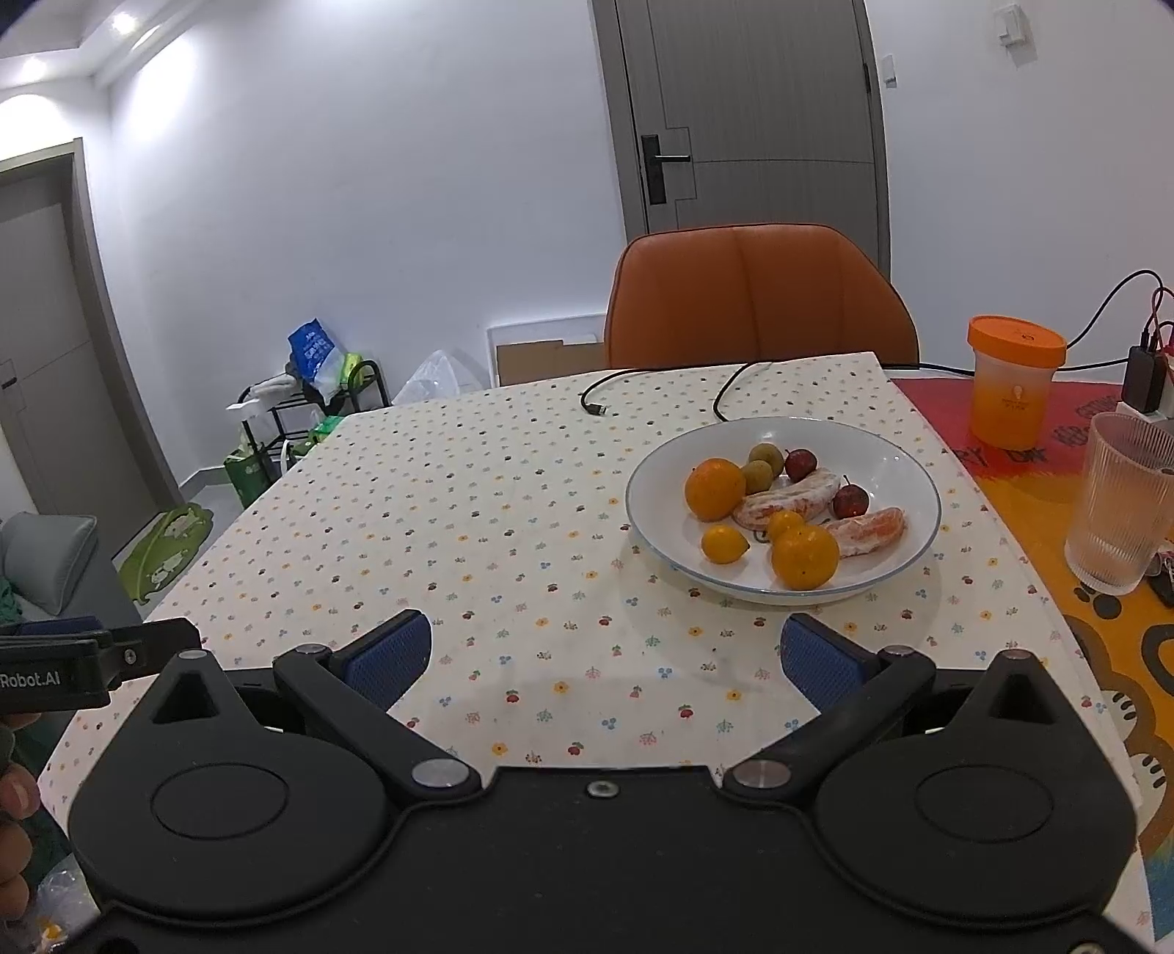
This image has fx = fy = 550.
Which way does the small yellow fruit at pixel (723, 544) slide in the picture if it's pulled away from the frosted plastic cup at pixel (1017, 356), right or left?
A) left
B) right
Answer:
A)
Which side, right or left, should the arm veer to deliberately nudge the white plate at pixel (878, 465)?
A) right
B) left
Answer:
A)
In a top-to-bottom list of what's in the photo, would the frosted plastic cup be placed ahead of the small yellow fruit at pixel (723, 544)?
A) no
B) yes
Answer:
B)
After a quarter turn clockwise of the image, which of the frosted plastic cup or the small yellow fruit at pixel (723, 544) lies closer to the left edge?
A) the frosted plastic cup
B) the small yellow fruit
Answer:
B)
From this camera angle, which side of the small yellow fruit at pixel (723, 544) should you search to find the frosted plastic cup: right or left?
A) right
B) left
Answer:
A)
